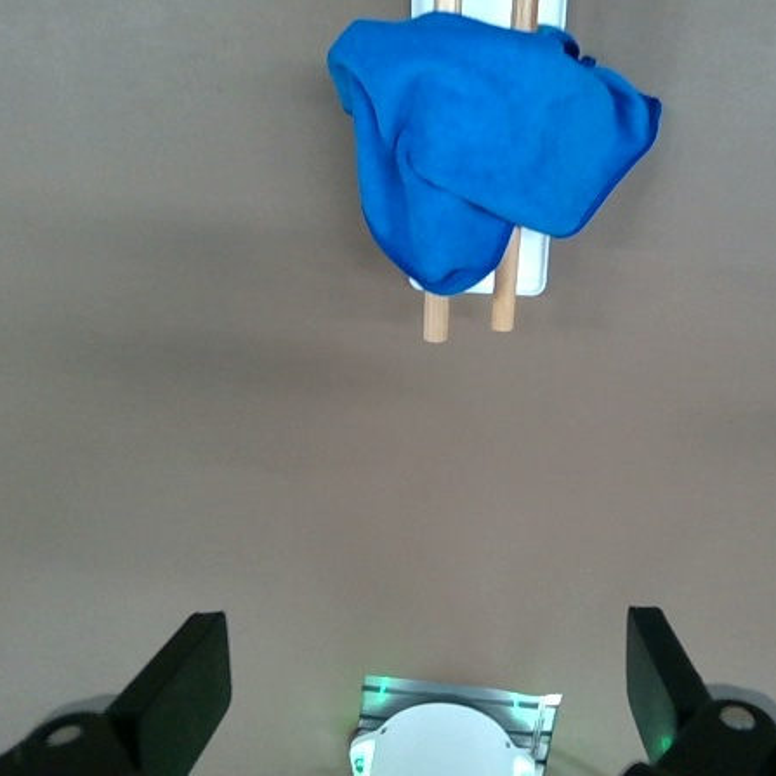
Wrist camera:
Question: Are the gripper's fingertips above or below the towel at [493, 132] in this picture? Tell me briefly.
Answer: In the picture, the gripper's fingertips are below the towel at [493, 132].

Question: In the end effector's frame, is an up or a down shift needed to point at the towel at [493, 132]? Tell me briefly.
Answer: It's up.

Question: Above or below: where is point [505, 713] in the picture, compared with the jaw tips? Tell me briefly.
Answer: Point [505, 713] appears below the jaw tips in the picture.

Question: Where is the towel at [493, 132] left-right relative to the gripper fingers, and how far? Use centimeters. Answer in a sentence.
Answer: Laterally, the towel lies away from the gripper tips by 2.0 centimetres to the right.

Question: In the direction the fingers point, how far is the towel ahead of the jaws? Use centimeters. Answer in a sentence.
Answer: In the pointing direction, the distance still to close between the jaws and the towel is 21.0 centimetres.

